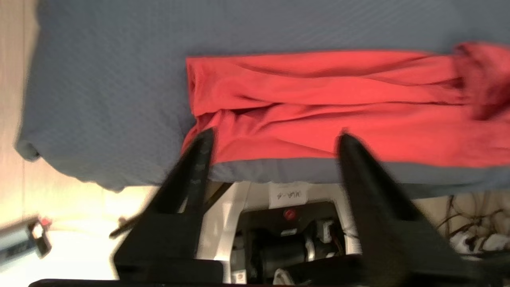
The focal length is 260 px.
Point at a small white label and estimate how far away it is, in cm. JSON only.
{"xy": [287, 193], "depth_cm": 66.4}
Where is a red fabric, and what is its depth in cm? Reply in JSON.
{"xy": [420, 103], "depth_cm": 32.5}
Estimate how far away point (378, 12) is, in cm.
31.9
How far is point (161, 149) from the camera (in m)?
0.275
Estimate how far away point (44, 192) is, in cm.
72.2
